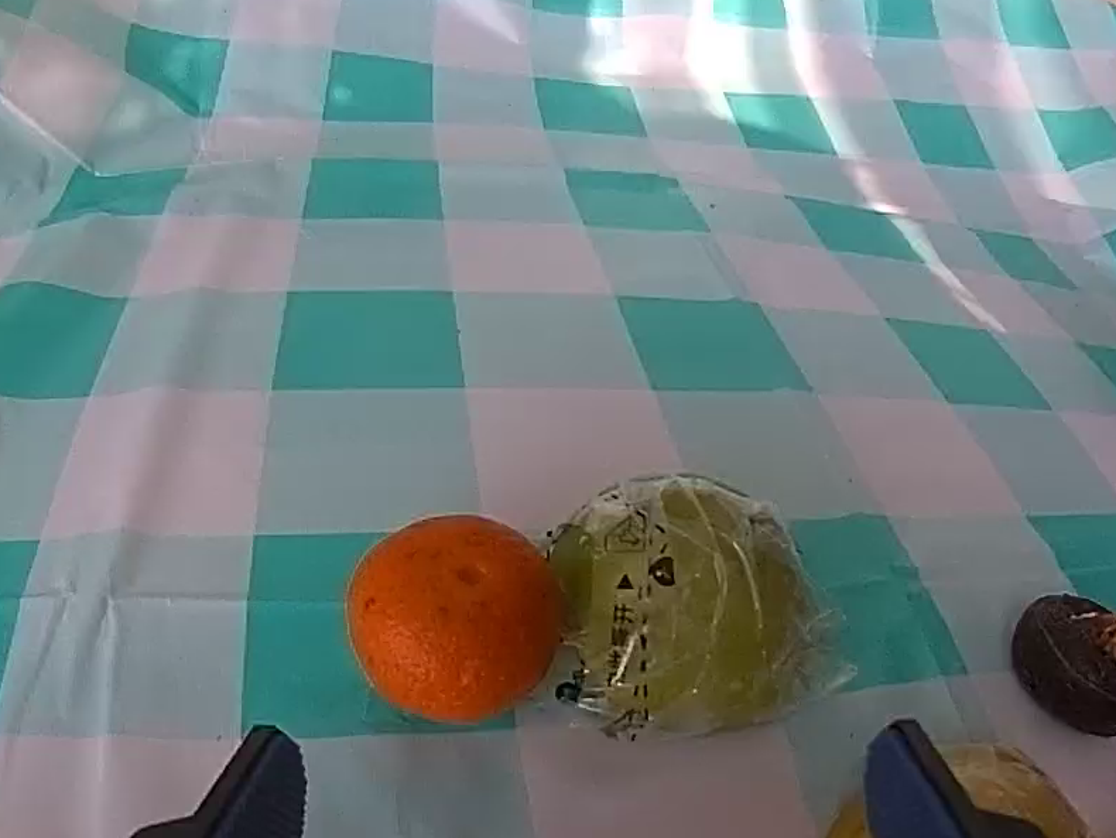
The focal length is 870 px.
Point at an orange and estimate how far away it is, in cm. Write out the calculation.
Location: (454, 606)
Edge pixels: (360, 666), (550, 571)
Apparent size = √((550 - 360)² + (666 - 571)²) = 212 px
Physical size ≈ 4.0 cm
Depth = focal length × physical size / apparent size = 870 × 4.0 / 212 = 16.4 cm
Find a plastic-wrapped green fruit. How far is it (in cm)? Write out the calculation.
Location: (681, 581)
Edge pixels: (673, 475), (709, 729)
Apparent size = √((709 - 673)² + (729 - 475)²) = 257 px
Physical size ≈ 5.3 cm
Depth = focal length × physical size / apparent size = 870 × 5.3 / 257 = 17.9 cm
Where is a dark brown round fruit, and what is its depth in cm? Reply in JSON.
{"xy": [1074, 652], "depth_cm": 19.0}
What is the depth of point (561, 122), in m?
0.430
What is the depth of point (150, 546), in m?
0.191
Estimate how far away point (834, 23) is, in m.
0.494
